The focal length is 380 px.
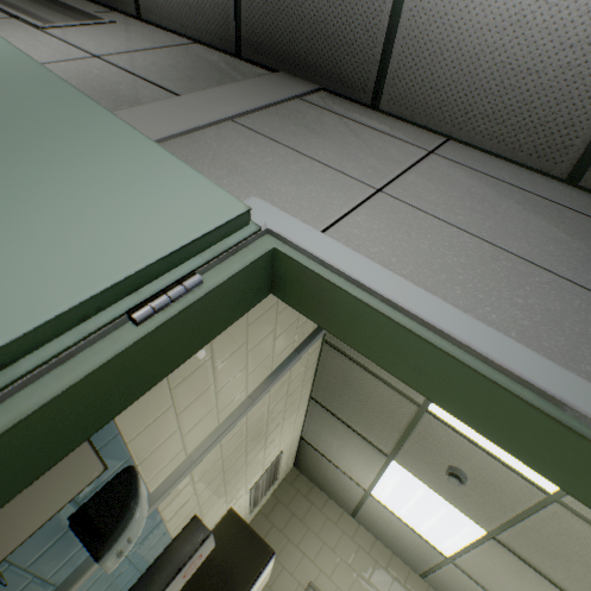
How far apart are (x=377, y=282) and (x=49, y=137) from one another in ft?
3.35

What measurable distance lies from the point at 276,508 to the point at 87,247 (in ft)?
17.2

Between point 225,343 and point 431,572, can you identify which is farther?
point 431,572

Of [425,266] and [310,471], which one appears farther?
[310,471]

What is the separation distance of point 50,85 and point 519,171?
1870 millimetres

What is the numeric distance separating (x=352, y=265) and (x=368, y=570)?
17.0ft

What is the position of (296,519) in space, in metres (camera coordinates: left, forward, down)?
(-0.04, 5.18, 2.86)

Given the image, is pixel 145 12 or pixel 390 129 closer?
pixel 390 129

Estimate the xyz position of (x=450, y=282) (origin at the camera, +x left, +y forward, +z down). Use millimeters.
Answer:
(-448, 1074, -41)

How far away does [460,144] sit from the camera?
1.75m

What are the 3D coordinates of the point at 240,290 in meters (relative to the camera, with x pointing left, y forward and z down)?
(0.15, 1.08, -0.02)

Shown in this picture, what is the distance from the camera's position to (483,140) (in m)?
1.68

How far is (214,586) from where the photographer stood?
3.39m

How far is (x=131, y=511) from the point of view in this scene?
1.76 metres

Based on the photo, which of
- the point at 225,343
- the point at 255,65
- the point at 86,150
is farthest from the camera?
the point at 255,65

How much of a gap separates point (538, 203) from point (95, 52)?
244cm

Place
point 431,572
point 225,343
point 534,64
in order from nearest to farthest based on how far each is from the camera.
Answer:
point 534,64 → point 225,343 → point 431,572

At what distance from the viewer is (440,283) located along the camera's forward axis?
1.07 metres

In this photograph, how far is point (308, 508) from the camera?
5.27m

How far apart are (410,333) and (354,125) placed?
1253 millimetres

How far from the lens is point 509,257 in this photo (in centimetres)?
118

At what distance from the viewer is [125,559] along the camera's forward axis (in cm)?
247

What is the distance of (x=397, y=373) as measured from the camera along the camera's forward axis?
1.06 meters
